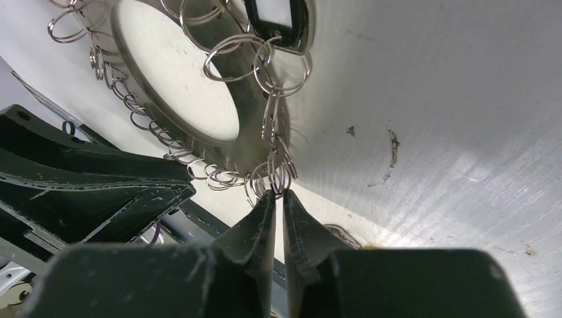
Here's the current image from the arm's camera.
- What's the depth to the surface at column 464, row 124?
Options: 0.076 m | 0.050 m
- 0.076 m
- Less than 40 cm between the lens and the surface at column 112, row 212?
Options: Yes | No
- Yes
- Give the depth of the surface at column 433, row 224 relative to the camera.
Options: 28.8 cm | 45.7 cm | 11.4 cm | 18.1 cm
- 11.4 cm
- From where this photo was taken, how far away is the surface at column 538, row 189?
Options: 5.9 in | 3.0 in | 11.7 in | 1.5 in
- 3.0 in
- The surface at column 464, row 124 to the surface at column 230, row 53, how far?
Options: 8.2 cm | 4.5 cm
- 8.2 cm
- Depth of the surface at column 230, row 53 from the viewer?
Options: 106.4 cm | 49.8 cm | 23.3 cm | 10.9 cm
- 10.9 cm
